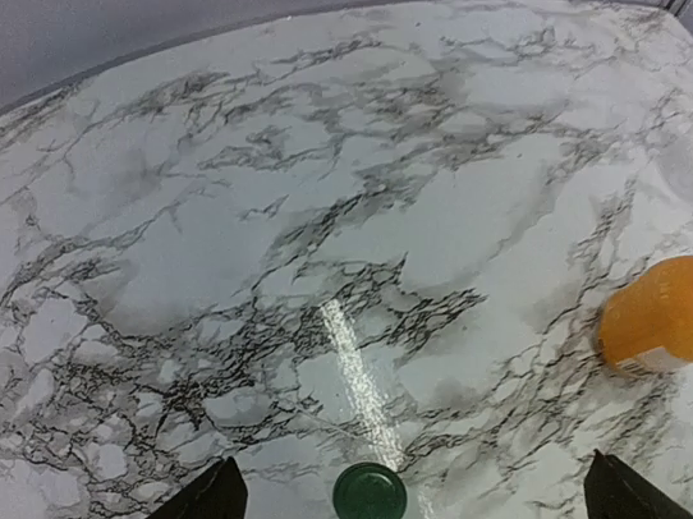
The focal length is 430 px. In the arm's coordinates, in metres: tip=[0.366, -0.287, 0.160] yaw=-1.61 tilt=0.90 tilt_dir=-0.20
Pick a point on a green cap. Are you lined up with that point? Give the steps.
Green cap: pixel (368, 492)
Going straight down, the gripper lands at: (368, 472)
Gap right in the picture ~ -0.001 m
Gap up in the picture ~ -0.011 m
Picture right, in the arm's axes = (cos(yaw), sin(yaw)) = (cos(-1.61), sin(-1.61)) = (-0.039, -0.999)
Picture up, in the arm's axes = (-sin(yaw), cos(yaw)) = (0.999, -0.039)
Move = gap right * picture right + gap up * picture up = -0.001 * (-0.039, -0.999) + (-0.011) * (0.999, -0.039) = (-0.011, 0.001) m
Goal = tip + move = (0.366, -0.287) + (-0.011, 0.001) = (0.355, -0.286) m
Distance to move = sqrt((-0.011)**2 + 0.001**2) = 0.011 m
Lined up (within 0.02 m)? 0.011 < 0.02, so yes
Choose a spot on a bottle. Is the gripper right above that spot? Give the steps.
Bottle: pixel (680, 312)
Going straight down, the gripper lands at: (368, 472)
Gap right in the picture ~ 0.152 m
Gap up in the picture ~ 0.069 m
Picture right, in the arm's axes = (cos(yaw), sin(yaw)) = (cos(-1.61), sin(-1.61)) = (-0.039, -0.999)
Picture up, in the arm's axes = (-sin(yaw), cos(yaw)) = (0.999, -0.039)
Move = gap right * picture right + gap up * picture up = 0.152 * (-0.039, -0.999) + 0.069 * (0.999, -0.039) = (0.063, -0.155) m
Goal = tip + move = (0.366, -0.287) + (0.063, -0.155) = (0.429, -0.442) m
Distance to move = sqrt(0.063**2 + (-0.155)**2) = 0.167 m
Lined up (within 0.02 m)? 0.167 >= 0.02, so no
